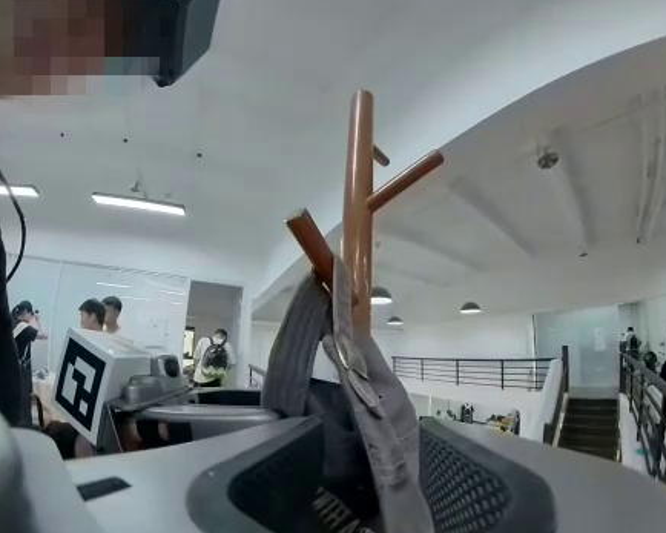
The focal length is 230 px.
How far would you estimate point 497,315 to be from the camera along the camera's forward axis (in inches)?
192.95

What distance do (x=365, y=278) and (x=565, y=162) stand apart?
3436mm

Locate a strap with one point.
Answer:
(378, 413)

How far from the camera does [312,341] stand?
168mm

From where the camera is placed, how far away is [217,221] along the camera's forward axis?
3.629 metres

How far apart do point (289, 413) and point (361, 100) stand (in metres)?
0.375

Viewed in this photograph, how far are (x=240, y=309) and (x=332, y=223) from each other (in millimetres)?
2546

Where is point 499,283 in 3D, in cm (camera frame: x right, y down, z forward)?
(410.0, 28.6, 488.4)

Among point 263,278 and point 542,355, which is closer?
point 263,278

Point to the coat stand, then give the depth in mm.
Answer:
(358, 183), 252 mm

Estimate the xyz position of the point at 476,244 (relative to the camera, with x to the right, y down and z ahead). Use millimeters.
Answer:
(2796, -514, 4104)

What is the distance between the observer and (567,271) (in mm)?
3600

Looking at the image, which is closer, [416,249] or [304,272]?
[304,272]

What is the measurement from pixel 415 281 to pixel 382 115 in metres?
5.246

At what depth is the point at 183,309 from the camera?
3.053m

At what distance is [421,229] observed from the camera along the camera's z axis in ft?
12.692

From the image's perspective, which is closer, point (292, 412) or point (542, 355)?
point (292, 412)

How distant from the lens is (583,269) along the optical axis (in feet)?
10.811

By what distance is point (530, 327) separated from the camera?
13.698 feet
